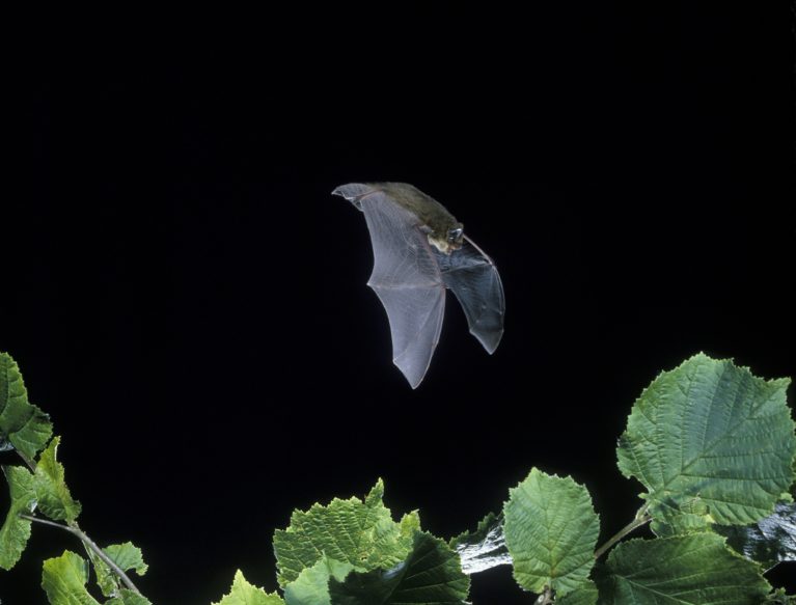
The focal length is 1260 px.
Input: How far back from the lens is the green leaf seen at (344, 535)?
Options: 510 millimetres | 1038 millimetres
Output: 510 millimetres
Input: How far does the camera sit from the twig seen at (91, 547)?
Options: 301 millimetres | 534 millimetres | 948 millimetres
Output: 534 millimetres
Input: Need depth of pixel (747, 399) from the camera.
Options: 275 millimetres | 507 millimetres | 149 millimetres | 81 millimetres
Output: 507 millimetres
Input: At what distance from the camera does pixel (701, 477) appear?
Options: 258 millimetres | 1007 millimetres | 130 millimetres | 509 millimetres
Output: 509 millimetres
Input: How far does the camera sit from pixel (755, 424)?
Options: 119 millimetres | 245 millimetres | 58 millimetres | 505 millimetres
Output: 505 millimetres
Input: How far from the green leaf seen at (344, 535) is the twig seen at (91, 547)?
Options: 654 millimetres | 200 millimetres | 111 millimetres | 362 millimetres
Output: 111 millimetres
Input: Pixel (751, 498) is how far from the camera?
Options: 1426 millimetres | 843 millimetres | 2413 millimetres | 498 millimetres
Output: 498 millimetres
